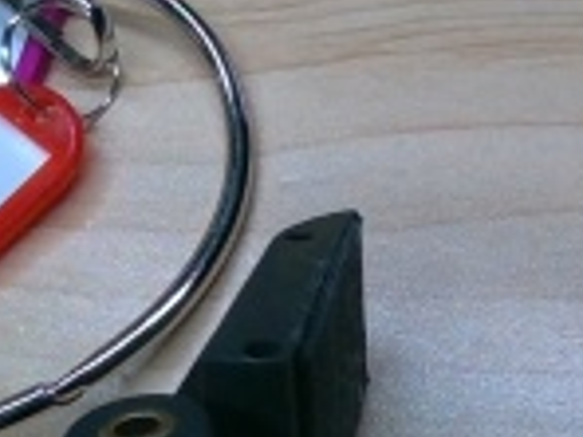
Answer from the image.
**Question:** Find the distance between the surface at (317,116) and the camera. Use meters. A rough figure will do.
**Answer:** Its depth is about 0.13 m.

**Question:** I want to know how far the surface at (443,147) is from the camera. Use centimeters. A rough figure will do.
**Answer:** It's 13 cm away.

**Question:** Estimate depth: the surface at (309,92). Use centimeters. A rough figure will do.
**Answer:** Estimated at 14 cm.

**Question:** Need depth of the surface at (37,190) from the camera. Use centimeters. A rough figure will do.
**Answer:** Maybe 13 cm.

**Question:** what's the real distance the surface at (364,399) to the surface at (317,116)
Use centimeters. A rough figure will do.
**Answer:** Just about 5 cm.

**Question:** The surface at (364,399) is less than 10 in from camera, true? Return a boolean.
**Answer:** True

